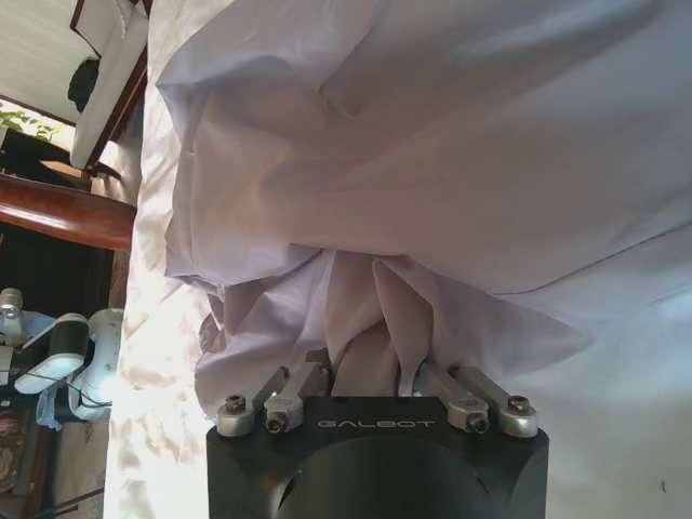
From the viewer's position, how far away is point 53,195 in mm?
727

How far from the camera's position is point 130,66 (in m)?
2.72

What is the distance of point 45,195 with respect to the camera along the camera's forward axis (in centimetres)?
72.1

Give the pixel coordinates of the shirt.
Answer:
[433, 162]
